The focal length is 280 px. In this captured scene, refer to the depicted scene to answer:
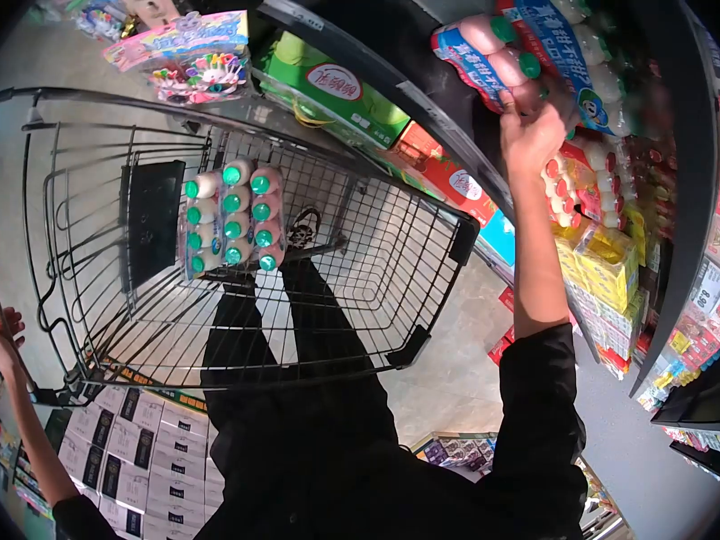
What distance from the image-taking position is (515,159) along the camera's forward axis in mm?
263

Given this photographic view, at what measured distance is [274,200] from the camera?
50.1 cm

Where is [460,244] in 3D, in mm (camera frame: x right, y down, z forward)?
(168, -43, 443)

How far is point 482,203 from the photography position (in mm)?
677

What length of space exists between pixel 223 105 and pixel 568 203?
1.032 m

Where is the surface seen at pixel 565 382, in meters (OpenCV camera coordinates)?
(0.208, 0.112, 0.205)

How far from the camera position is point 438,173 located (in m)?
0.604

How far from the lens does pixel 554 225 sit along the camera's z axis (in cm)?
43.9

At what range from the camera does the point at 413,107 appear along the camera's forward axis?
332mm

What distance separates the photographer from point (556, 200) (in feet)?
1.212

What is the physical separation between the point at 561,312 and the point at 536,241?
0.279ft

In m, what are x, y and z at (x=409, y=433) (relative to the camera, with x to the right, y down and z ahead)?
(0.393, 1.289, 1.888)

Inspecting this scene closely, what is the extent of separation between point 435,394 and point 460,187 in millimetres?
1638

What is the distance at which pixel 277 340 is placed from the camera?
1069 mm

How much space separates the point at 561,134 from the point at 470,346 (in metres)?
1.687

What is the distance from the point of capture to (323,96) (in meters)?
0.479

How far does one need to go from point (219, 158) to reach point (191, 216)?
202 mm
